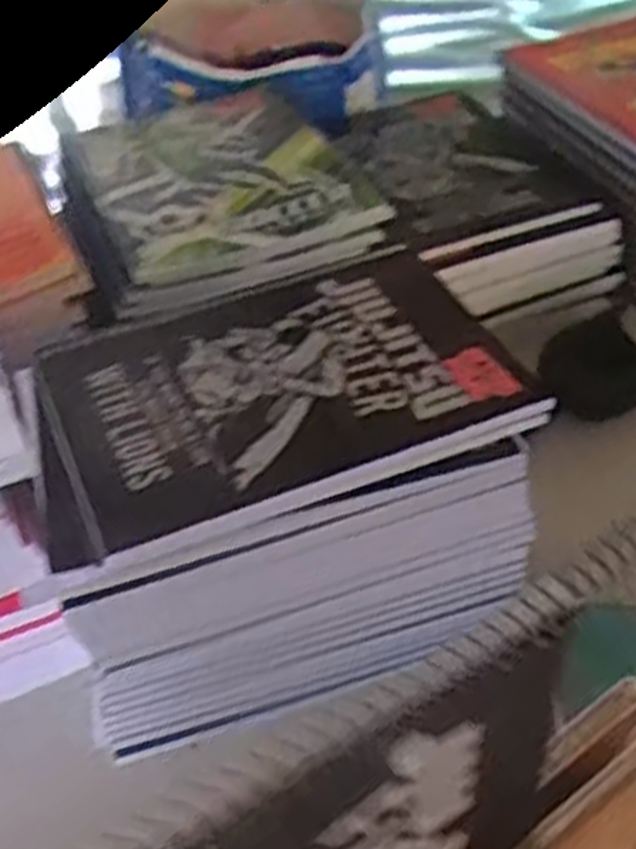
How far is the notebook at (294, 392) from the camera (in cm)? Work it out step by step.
Edge pixels: (43, 519), (529, 372)
Actual size: about 23.0 cm
Size in pixels = sqrt((529 - 43)^2 + (519 - 372)^2) = 508 px
Focal length: about 1060 px
Depth = focal length * actual size / size in pixels = 1060 * 23.0 / 508 = 48.0 cm
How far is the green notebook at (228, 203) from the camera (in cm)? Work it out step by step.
Edge pixels: (75, 243), (360, 169)
Actual size: about 18.8 cm
Size in pixels = sqrt((360 - 75)^2 + (243 - 169)^2) = 294 px
Depth = focal length * actual size / size in pixels = 1060 * 18.8 / 294 = 67.8 cm
